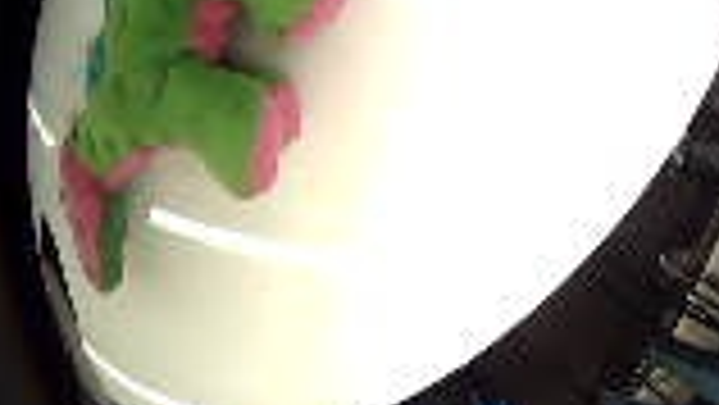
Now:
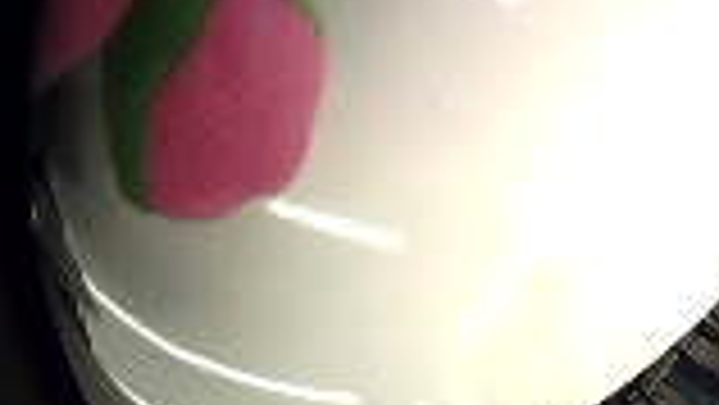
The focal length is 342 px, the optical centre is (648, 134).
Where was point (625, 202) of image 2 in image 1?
[450, 168]
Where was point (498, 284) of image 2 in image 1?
[372, 226]
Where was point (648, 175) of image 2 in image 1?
[463, 148]
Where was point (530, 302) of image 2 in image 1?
[397, 241]
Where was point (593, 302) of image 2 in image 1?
[449, 245]
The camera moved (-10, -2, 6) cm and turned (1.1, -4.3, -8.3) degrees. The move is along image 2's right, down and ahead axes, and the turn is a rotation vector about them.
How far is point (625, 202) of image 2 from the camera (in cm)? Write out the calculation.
Same point in image 1: (450, 168)
Lens distortion: too large to triangulate
Depth ≈ 14.1 cm
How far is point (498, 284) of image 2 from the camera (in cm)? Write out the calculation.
Same point in image 1: (372, 226)
Lens distortion: too large to triangulate
Depth ≈ 11.1 cm
